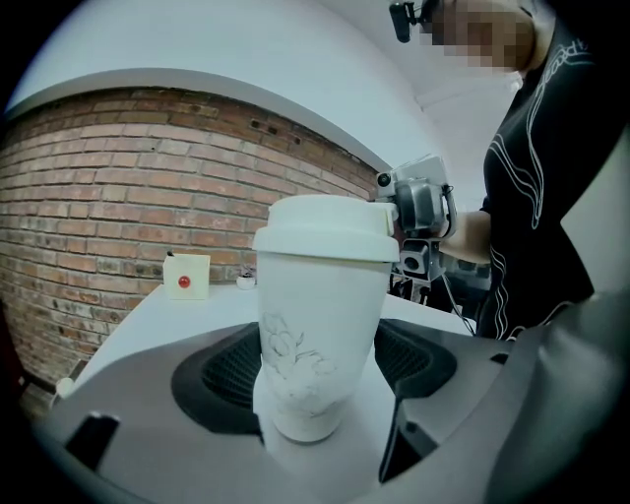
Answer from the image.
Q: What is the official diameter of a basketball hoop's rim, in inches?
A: The official inner diameter of a basketball hoop's rim is 18 inches.
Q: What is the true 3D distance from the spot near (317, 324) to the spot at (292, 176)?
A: ~62.1 centimeters
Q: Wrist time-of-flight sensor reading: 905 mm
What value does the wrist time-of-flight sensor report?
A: The wrist time-of-flight sensor reports 905 mm.
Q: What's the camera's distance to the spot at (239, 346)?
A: ~6.0 centimeters
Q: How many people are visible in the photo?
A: There is one person visible in the photo.
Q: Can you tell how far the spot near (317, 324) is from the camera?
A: ~5.5 centimeters
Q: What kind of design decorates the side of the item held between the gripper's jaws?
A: A floral line drawing
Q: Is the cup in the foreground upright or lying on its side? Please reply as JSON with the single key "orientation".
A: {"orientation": "upright"}
